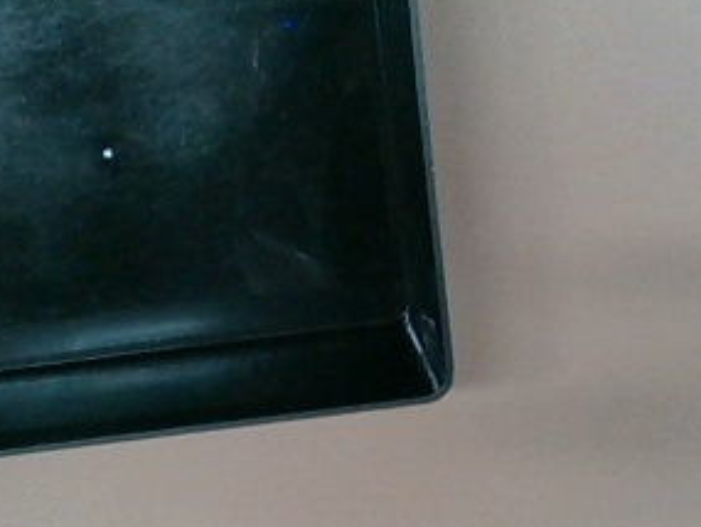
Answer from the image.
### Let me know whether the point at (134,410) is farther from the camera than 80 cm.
no

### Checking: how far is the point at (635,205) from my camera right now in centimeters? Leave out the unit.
51.8

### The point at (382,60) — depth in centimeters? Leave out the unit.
49.3

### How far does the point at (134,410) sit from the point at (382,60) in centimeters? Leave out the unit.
21.5

